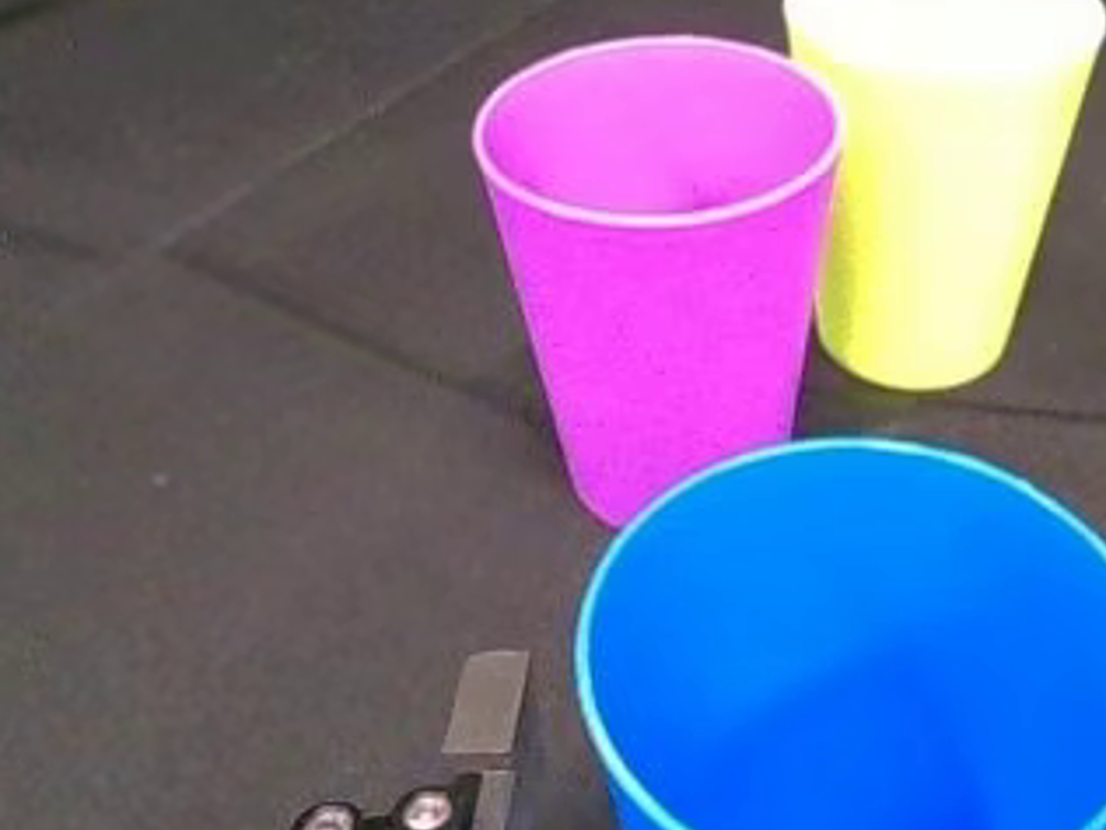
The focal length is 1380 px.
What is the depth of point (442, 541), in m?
0.27
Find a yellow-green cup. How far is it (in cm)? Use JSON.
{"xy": [918, 288], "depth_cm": 28.6}
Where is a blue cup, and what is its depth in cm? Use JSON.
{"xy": [873, 674], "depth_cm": 19.4}
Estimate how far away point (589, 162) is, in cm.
26.8
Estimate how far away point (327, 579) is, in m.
0.26
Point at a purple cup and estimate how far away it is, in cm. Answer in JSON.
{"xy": [656, 169], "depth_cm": 27.5}
